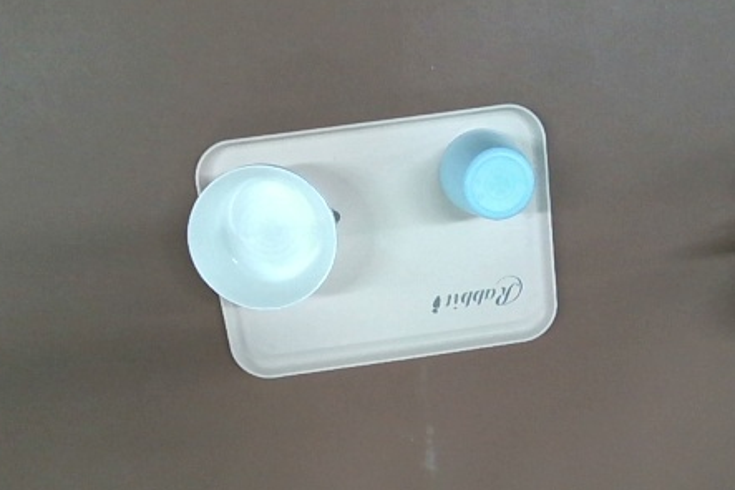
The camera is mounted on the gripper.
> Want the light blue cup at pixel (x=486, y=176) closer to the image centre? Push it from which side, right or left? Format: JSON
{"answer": "right"}
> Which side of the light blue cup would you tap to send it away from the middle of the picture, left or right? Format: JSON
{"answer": "left"}
